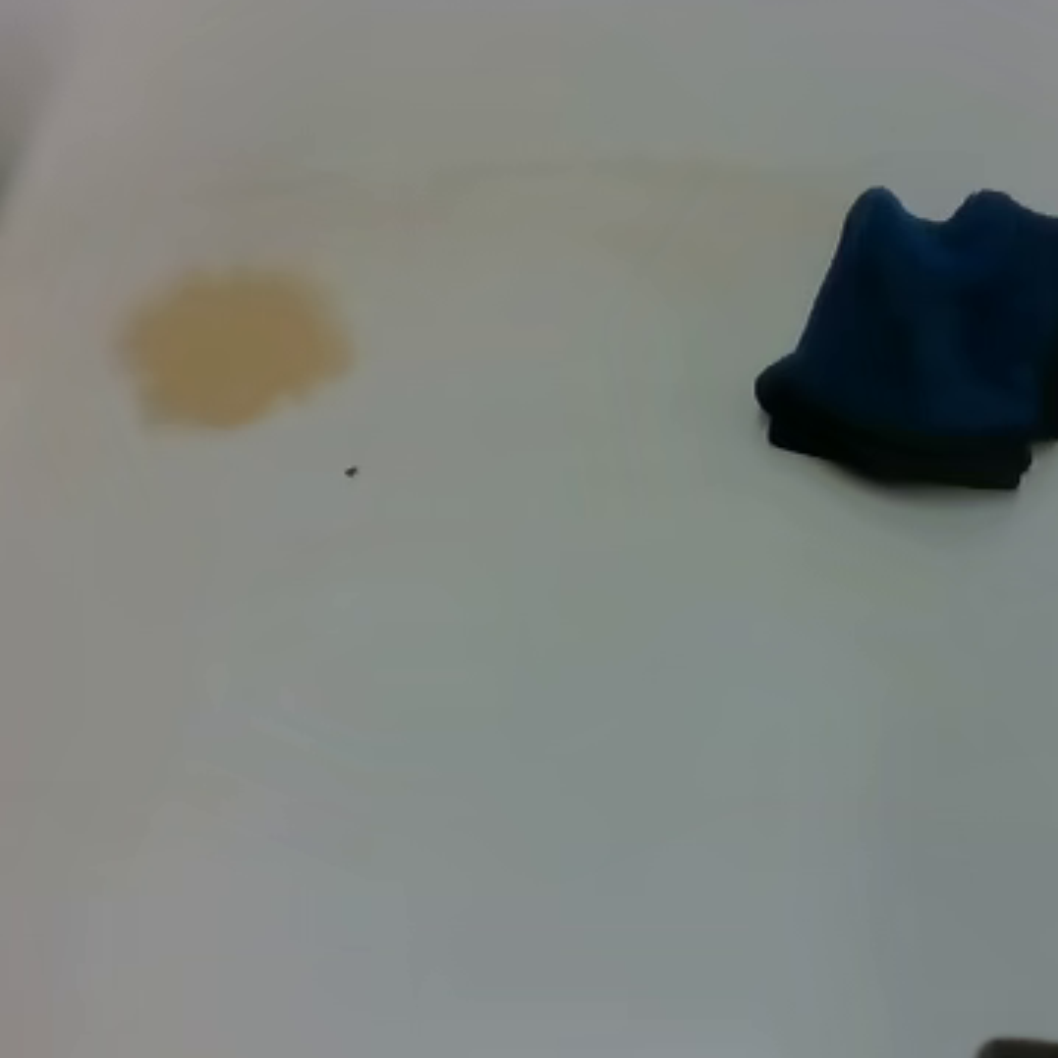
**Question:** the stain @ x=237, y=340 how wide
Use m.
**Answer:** Around 0.071 m

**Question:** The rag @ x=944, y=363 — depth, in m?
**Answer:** Around 0.603 m

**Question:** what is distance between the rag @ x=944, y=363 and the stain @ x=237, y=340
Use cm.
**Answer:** Around 24.5 cm

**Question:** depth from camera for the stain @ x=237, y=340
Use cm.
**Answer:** Around 62.7 cm

